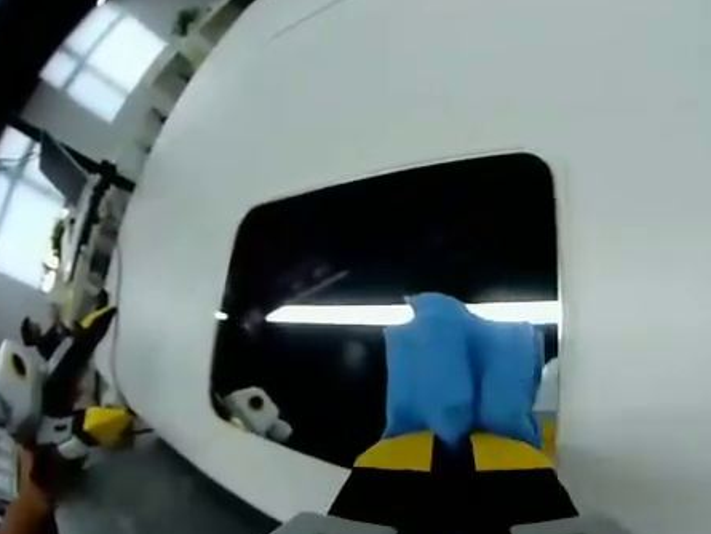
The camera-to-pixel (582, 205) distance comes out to 0.124 m.
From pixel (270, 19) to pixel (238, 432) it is 0.737 m.
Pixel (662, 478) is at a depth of 0.069 m.
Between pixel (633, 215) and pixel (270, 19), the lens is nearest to pixel (633, 215).
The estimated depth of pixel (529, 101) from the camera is 0.158 m.
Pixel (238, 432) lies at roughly 0.209 m from the camera.
